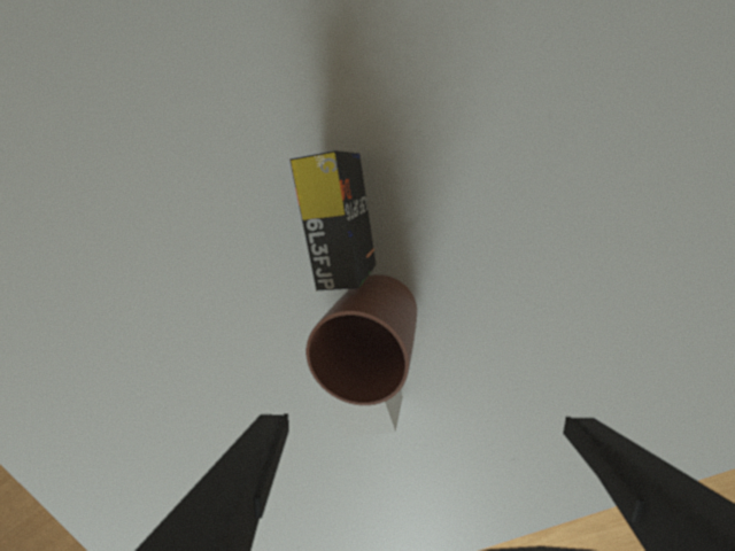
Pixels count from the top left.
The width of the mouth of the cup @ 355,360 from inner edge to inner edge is 4.5 centimetres.
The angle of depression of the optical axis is 68°.
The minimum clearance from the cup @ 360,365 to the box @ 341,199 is 0.4 centimetres.
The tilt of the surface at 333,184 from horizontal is 2°.
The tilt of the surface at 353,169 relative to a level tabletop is 90°.
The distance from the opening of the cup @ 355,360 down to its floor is 5.4 centimetres.
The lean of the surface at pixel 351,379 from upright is 1°.
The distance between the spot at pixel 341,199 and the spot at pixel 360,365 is 9.3 centimetres.
